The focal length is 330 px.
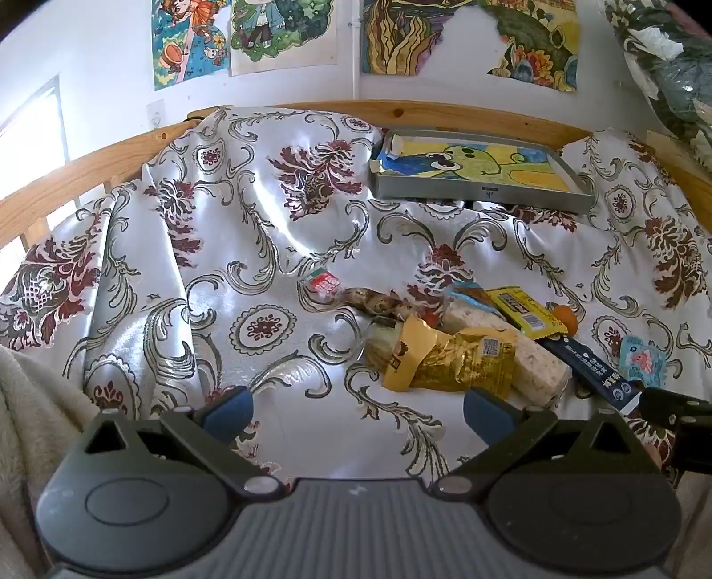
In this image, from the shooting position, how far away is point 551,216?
0.391 metres

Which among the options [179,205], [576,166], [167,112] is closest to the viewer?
[179,205]

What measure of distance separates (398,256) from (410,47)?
0.541m

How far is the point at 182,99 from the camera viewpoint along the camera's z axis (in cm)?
64.1

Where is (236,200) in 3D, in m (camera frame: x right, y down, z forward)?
(-0.163, -0.145, 0.403)

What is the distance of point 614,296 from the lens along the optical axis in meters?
0.346

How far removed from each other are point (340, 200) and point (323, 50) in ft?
1.566

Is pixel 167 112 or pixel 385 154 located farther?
pixel 167 112

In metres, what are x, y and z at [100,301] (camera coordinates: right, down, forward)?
(-0.232, -0.007, 0.230)

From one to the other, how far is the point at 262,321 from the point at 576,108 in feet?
2.785

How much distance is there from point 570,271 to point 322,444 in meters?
0.379

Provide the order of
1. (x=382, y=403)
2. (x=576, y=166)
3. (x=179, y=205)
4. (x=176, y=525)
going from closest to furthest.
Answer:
1. (x=176, y=525)
2. (x=382, y=403)
3. (x=179, y=205)
4. (x=576, y=166)

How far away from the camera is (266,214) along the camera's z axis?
38.7 cm

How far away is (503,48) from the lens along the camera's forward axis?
1.707 feet

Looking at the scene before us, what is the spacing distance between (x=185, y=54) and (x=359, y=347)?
33.75 inches

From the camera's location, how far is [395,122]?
609mm

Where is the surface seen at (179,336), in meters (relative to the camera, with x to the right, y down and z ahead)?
(-0.136, 0.020, 0.223)

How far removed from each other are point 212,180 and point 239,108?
0.197 meters

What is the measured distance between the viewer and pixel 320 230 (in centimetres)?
40.7

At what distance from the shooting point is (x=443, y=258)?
1.294 feet

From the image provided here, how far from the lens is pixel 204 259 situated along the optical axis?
0.348 m

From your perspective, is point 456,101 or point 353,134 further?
point 456,101

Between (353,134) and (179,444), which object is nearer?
(179,444)
